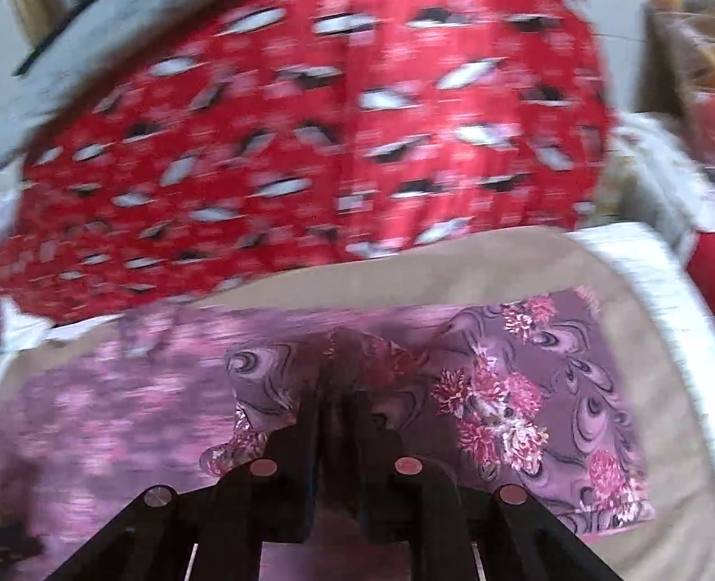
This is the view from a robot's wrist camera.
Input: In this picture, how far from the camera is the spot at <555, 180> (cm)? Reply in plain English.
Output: Roughly 32 cm.
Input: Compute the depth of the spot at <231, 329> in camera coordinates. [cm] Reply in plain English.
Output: Roughly 30 cm.
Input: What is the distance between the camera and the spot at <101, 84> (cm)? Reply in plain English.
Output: I'd estimate 24 cm.
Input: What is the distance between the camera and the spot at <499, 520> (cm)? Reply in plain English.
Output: Around 5 cm.
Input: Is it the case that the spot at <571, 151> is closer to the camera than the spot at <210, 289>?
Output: yes
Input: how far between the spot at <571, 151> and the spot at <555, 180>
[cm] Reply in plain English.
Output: approx 4 cm
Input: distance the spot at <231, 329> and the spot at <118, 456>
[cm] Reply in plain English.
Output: 16 cm
